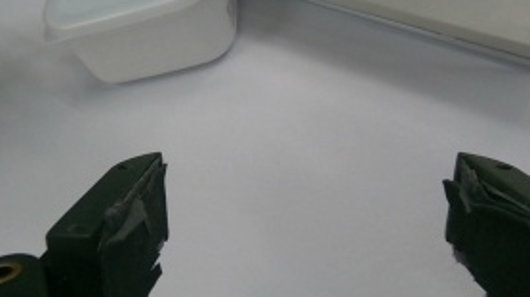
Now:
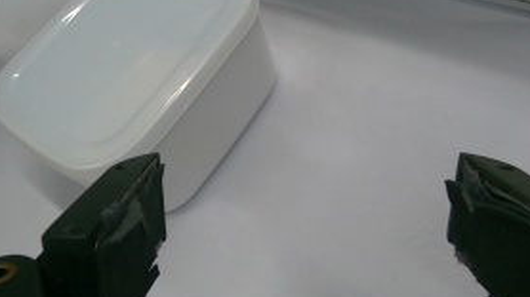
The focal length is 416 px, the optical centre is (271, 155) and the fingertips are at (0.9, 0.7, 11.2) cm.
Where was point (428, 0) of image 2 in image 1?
[412, 45]
